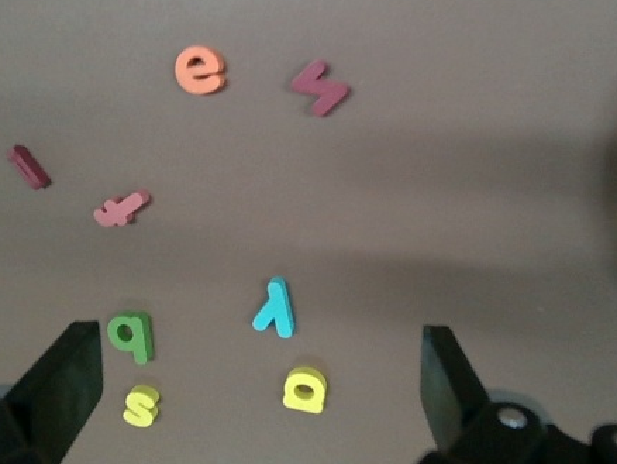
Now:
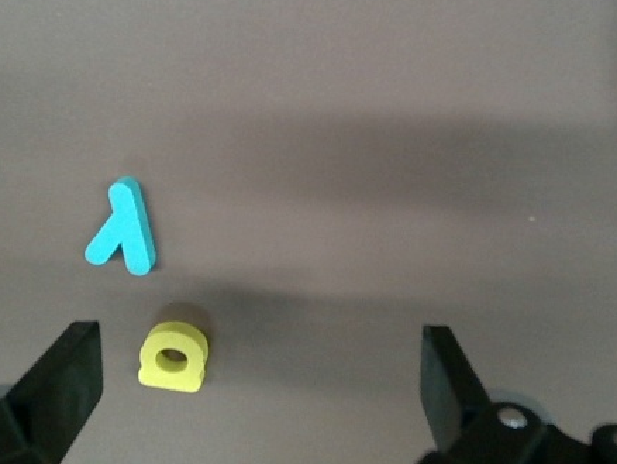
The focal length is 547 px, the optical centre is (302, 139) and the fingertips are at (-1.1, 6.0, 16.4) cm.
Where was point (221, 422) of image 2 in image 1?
[336, 434]
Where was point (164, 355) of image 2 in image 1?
[299, 388]
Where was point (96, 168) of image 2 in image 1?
[260, 273]
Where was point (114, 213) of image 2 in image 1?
[270, 299]
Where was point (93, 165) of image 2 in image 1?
[257, 270]
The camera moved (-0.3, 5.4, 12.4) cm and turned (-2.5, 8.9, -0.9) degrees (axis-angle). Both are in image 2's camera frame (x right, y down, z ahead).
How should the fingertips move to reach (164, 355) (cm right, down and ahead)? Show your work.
In image 1: (299, 388)
Lens distortion: small
With the camera's turn undone = (299, 388) rotated by (2.5, -8.9, 0.9) degrees = (210, 362)
Disparity in x = 210 - 164 = 46 px
Pixels from centre = 210 - 302 = -92 px
Depth = (focal length * move right - pixels from centre * move ahead) / disparity = (547 * (-0.3) - (-92) * 12.4) / 46 = (-164.1 - (-1140.8)) / 46 = 976.7 / 46 = 21.2 cm
Right of the camera = (x - centre x) * depth / focal length = (164 - 302) * 21.2 / 547 = -5.3 cm
Down from the camera = (y - centre y) * depth / focal length = (355 - 139) * 21.2 / 547 = 8.4 cm
Offset = (right, down, depth) - fingertips = (-5.3, 8.4, 21.2) - (-1.1, 6.0, 16.4) = (-4.2, 2.4, 4.8) cm
Is that point where the fingertips would close? no
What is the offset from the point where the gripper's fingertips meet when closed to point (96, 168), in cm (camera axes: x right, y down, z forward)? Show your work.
In image 1: (260, 273)
Lens distortion: small
With the camera's turn undone = (260, 273) rotated by (2.5, -8.9, 0.9) degrees = (172, 250)
Disparity in y = 250 - 168 = 82 px
Pixels from centre = 250 - 139 = 111 px
Depth = (focal length * move down - pixels from centre * move ahead) / disparity = (547 * 5.4 - 111 * 12.4) / 82 = (2953.8 - 1376.4) / 82 = 1577.4 / 82 = 19.2 cm
Right of the camera = (x - centre x) * depth / focal length = (96 - 302) * 19.2 / 547 = -7.2 cm
Down from the camera = (y - centre y) * depth / focal length = (168 - 139) * 19.2 / 547 = 1.0 cm
Offset = (right, down, depth) - fingertips = (-7.2, 1.0, 19.2) - (-1.1, 6.0, 16.4) = (-6.1, -5.0, 2.8) cm
Is that point where the fingertips would close? no
